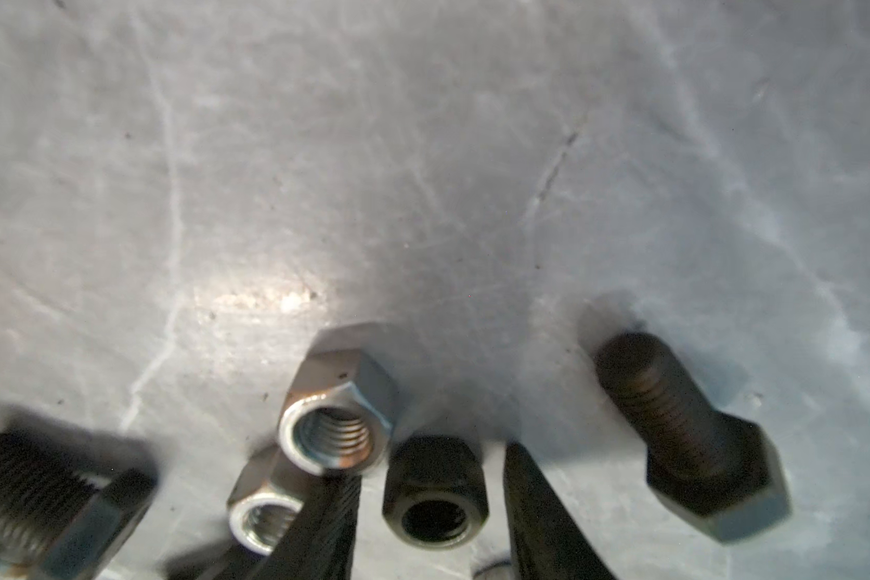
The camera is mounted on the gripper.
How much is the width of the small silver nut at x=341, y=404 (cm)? 2.4 cm
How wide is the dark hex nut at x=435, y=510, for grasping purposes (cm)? 2.4 cm
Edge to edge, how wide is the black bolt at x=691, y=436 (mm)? 15 mm
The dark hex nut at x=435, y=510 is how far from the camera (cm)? 8.8 cm
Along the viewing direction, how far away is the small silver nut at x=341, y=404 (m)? 0.073 m
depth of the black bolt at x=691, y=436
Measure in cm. 7.2 cm
